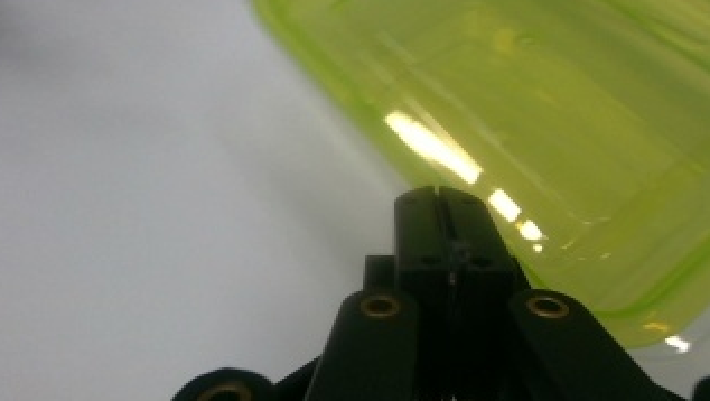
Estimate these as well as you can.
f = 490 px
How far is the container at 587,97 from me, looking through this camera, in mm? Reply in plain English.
Approximately 177 millimetres.
